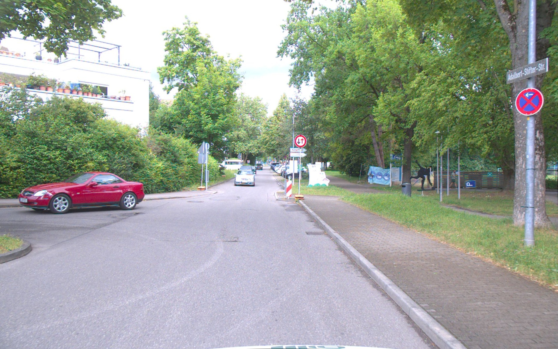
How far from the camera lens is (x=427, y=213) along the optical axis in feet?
43.0

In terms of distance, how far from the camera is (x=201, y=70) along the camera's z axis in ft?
147

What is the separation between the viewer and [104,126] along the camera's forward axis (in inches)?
856

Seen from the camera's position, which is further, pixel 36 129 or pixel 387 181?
pixel 387 181

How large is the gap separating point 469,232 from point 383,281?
402cm

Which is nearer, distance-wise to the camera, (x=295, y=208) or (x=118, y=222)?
(x=118, y=222)

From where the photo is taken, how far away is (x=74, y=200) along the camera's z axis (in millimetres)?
15252

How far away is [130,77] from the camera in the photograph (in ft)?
115

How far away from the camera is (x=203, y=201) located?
70.8ft

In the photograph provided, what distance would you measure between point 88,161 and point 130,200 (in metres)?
5.17

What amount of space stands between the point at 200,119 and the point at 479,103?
27.3m

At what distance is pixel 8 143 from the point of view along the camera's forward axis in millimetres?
18607

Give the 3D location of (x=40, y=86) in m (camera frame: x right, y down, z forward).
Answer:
(-14.46, -4.80, 27.88)

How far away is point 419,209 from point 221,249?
291 inches

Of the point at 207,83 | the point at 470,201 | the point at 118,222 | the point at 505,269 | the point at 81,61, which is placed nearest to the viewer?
the point at 505,269

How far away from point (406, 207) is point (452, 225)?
3697 mm

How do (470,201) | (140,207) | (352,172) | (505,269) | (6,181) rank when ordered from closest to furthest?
(505,269) < (140,207) < (6,181) < (470,201) < (352,172)

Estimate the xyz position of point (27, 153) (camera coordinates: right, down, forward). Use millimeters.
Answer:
(-10139, -703, 18582)

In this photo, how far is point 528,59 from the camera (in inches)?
397

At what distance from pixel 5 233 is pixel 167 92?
1557 inches

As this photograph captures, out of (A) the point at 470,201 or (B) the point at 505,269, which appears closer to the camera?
(B) the point at 505,269

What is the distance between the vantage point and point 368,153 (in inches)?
2208

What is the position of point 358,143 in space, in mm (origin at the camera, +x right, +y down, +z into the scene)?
(8428, -2984, 52785)
